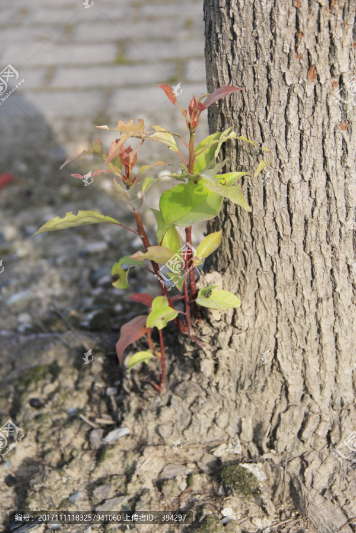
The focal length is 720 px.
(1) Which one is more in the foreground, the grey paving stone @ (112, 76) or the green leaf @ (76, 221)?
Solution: green leaf
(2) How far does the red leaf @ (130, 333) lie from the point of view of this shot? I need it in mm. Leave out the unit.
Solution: 539
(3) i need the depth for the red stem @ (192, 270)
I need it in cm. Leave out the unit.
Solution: 53
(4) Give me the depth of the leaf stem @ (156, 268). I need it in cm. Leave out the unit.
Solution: 54
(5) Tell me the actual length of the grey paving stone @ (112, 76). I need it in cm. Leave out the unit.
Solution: 19
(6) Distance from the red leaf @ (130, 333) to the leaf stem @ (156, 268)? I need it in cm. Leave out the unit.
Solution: 5
